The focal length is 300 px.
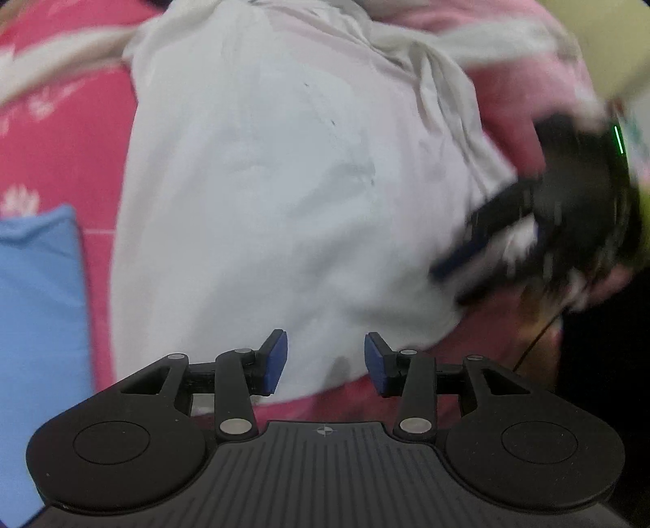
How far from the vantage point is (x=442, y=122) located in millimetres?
370

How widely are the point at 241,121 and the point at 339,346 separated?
0.667 feet

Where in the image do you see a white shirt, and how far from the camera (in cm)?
(284,203), 22.1 cm

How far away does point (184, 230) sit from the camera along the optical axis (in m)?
0.181

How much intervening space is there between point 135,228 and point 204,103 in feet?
0.464

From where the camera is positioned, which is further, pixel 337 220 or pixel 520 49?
pixel 520 49

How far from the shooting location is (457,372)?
0.290ft

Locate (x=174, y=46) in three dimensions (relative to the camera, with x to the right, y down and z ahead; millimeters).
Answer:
(-176, -252, 247)

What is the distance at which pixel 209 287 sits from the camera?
174mm

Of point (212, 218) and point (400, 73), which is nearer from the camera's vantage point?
point (212, 218)

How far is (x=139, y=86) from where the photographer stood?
0.210 meters

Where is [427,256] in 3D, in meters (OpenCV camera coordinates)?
(0.087, -0.010, 0.257)

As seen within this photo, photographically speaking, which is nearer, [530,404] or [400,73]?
[530,404]

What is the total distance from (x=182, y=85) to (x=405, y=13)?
0.412m

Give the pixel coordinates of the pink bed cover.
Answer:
(61,134)

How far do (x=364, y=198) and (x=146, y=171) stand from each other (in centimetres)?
17.6

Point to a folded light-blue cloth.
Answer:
(37, 305)

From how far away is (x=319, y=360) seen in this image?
187mm

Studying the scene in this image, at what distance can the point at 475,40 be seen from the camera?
34.1 centimetres

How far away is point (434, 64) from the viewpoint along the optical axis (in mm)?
368
